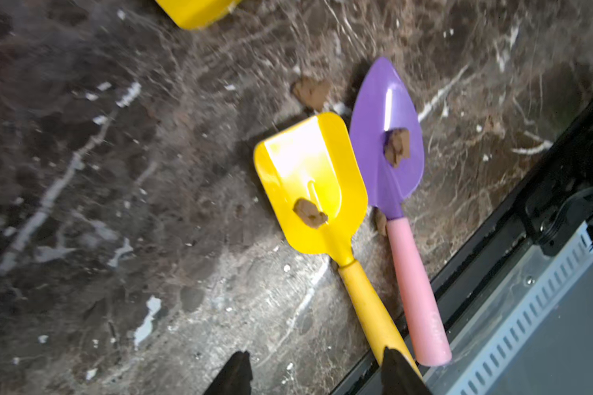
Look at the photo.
What lateral and vertical jog brings the TCP onto the line toward the purple trowel at 385,110? right: 57 mm, then up: 60 mm
In which lateral direction, left or right, does the yellow plastic trowel at 196,3 sit relative to the gripper? left
Do the fingers need to come up or go down in the wrist cam's view to aim at the yellow hand trowel at 306,166? up
